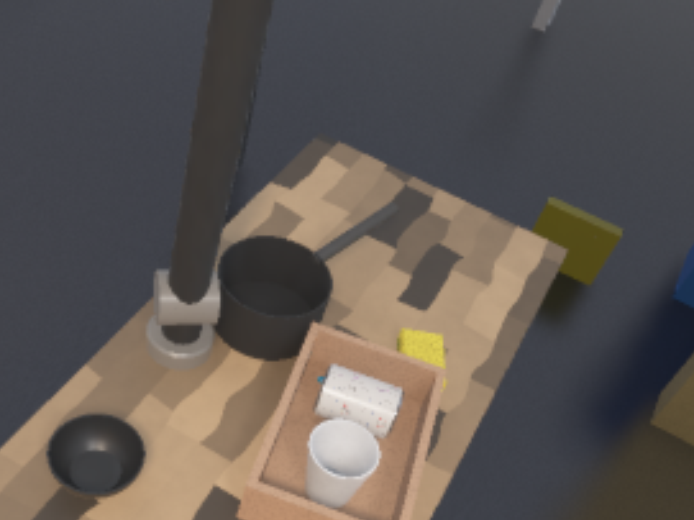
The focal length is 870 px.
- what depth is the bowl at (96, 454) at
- ~107.2cm
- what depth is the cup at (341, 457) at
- ~113.2cm
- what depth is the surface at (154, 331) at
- ~120.9cm
